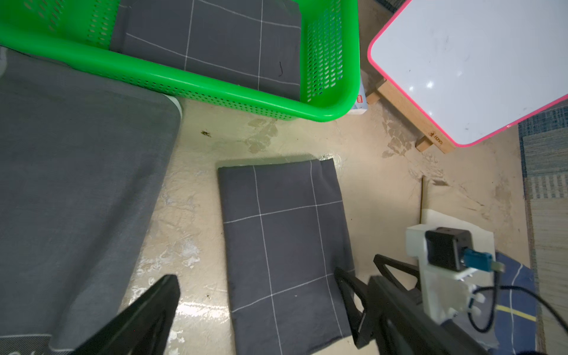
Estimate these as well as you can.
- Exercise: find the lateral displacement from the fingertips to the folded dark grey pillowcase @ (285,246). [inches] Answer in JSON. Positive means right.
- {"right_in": 0.5}
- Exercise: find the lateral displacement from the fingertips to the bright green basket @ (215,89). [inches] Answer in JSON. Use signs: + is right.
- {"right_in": -2.3}
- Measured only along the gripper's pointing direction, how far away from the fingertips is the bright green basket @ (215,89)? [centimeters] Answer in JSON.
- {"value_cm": 14.0}
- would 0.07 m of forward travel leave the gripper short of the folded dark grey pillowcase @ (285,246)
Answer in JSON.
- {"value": true}
